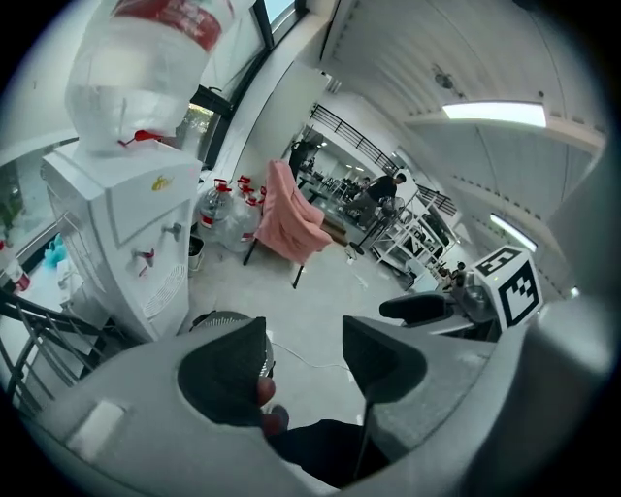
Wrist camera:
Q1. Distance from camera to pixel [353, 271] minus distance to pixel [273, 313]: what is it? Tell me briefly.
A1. 130 centimetres farther.

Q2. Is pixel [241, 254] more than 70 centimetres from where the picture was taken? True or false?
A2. True.

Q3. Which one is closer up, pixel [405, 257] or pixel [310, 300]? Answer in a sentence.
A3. The closer one is pixel [310, 300].

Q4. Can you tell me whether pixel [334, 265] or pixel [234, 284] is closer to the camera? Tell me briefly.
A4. Pixel [234, 284], by the look of it.

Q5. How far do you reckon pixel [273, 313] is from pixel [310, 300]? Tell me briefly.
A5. About 43 centimetres, straight-line.

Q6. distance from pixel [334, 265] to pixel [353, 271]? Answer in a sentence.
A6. They're about 43 centimetres apart.

